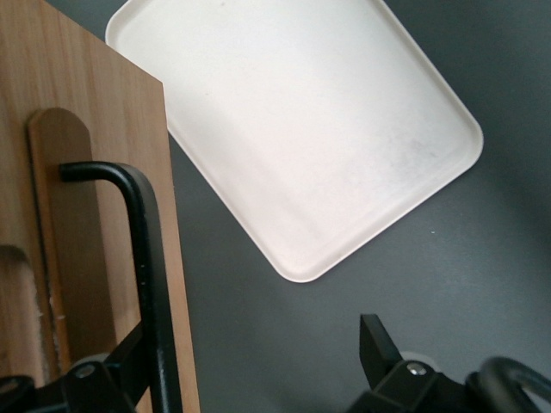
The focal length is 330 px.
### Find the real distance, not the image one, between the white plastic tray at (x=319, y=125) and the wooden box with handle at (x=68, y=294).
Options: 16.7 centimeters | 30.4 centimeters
30.4 centimeters

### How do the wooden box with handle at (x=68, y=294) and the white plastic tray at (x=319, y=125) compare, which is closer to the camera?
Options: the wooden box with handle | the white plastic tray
the wooden box with handle

